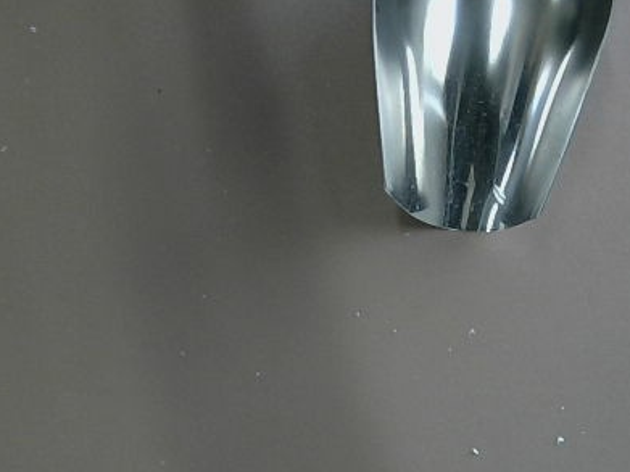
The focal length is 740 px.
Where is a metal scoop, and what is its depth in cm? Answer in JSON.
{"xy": [492, 4], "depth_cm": 31.4}
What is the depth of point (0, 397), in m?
0.350
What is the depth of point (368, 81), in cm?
34.2
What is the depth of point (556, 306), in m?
0.342
